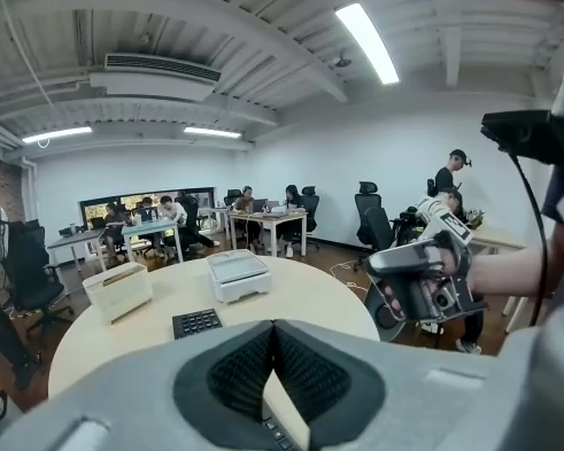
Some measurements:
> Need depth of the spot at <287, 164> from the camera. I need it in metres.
It's about 3.71m away.
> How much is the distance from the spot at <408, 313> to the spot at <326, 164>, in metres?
Roughly 3.24m in a straight line.
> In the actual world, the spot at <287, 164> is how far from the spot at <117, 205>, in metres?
Looks like 3.73m.
